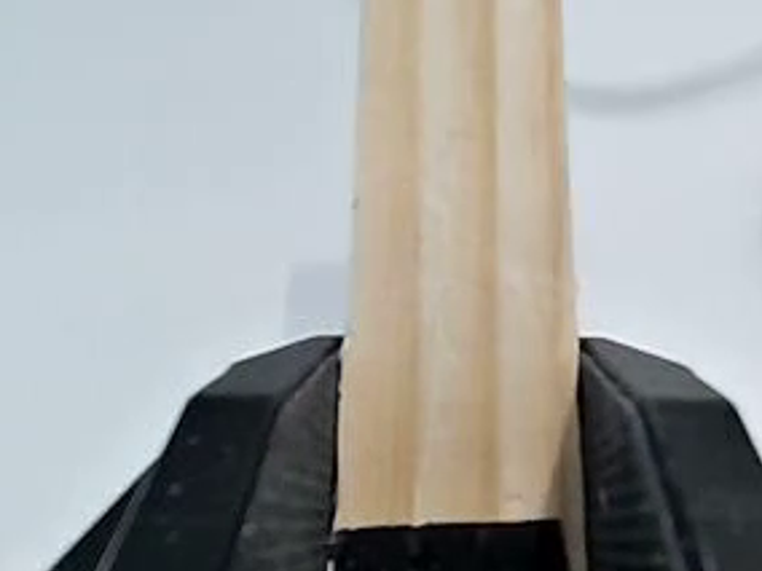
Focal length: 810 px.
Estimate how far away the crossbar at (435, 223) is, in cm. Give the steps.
Real size ~ 2.7 cm
Edge pixels: (355, 223), (570, 223)
Size in pixels = 570 - 355 = 215 px
Distance = focal length * real size / size in pixels = 810 * 2.7 / 215 = 10.2 cm
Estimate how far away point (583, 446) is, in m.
0.09
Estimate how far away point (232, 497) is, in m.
0.07
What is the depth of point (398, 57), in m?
0.11
